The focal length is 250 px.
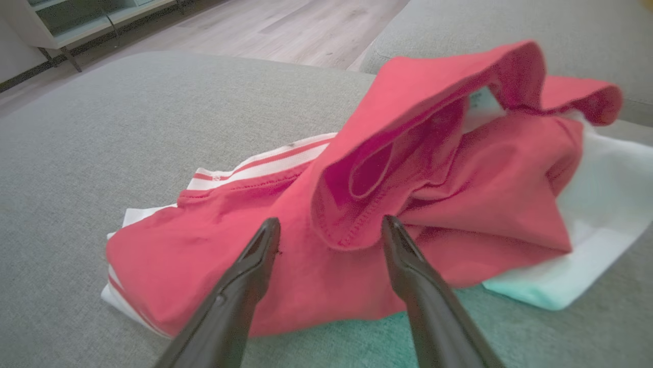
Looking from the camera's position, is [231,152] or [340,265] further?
[231,152]

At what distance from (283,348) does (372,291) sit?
0.05m

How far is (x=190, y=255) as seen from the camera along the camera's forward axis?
12.3 cm

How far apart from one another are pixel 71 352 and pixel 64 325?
0.063 ft

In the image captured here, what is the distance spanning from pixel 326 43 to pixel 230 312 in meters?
1.55

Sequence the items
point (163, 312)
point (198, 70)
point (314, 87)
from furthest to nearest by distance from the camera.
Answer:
point (198, 70)
point (314, 87)
point (163, 312)

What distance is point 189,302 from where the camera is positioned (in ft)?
0.34

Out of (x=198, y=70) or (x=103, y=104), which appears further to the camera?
(x=198, y=70)

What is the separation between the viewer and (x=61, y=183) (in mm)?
211

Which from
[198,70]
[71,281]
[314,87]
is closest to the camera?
[71,281]

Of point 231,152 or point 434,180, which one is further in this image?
point 231,152

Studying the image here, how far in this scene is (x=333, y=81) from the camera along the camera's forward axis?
11.43 inches

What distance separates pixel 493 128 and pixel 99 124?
0.36 m

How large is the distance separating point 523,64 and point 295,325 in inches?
5.75

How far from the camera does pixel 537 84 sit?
0.10m

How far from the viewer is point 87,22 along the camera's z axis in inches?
54.76

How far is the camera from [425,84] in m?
0.11

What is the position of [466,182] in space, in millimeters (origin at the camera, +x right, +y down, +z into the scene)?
(64, -10, 114)

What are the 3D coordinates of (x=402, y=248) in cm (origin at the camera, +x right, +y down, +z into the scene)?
(2.7, 1.6, 8.9)

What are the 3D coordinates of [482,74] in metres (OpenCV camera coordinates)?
(0.064, -0.053, 0.101)

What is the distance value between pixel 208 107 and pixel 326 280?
0.24 metres

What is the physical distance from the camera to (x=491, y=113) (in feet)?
0.39

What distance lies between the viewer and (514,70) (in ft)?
0.34
